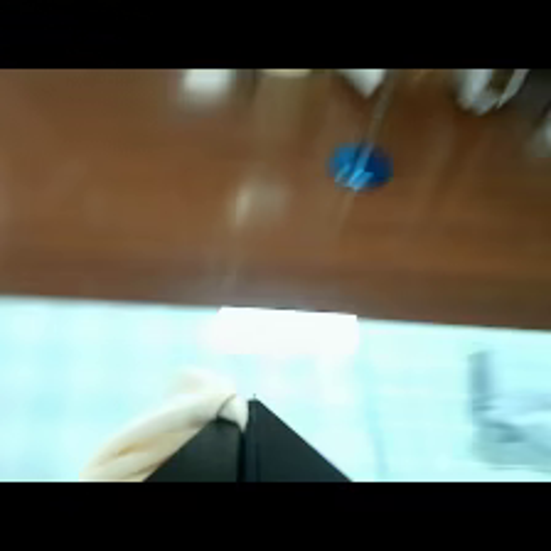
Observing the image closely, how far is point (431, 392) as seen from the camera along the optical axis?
0.752 m

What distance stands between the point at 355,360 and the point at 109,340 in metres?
0.329

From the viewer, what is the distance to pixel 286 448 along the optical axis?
15.0 centimetres

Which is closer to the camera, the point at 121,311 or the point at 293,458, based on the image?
the point at 293,458

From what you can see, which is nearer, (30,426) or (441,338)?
(30,426)

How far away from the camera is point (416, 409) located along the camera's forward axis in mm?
733

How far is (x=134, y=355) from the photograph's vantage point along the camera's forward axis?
28.41 inches

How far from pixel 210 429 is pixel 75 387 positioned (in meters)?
0.556

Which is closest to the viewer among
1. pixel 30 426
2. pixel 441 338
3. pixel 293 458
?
pixel 293 458

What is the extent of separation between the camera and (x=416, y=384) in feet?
2.477

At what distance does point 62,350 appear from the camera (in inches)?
27.99

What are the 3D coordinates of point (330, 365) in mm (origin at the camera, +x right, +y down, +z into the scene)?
(123, 79, 755)

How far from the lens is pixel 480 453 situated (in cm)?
71.0

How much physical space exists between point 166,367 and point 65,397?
0.127 meters

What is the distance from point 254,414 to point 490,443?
0.642 metres

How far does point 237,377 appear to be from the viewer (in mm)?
725

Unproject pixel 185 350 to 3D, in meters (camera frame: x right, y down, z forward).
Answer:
(-0.070, 0.058, 0.738)

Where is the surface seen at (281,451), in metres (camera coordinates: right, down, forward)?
(0.011, 0.038, 0.148)

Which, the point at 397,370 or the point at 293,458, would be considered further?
the point at 397,370

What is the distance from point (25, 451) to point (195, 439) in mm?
541

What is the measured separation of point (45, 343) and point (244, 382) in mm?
257

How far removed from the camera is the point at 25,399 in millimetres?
664

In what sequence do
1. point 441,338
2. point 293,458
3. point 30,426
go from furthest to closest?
point 441,338
point 30,426
point 293,458
